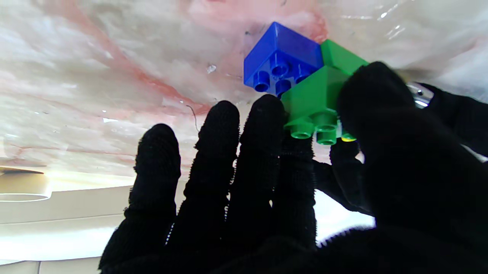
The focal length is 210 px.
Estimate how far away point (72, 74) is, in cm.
14.7
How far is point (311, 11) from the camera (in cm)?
10.0
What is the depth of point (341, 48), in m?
0.111
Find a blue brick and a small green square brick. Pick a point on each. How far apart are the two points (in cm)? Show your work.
Blue brick: pixel (283, 59), depth ≈ 9.9 cm
Small green square brick: pixel (341, 59), depth ≈ 10.6 cm
Difference in the image plane ≈ 3.1 cm
Depth difference = 10.6 − 9.9 = 0.7 cm
Total distance = √(difference in the image plane² + depth difference²) = √(3.1² + 0.7²) = 3.2 cm
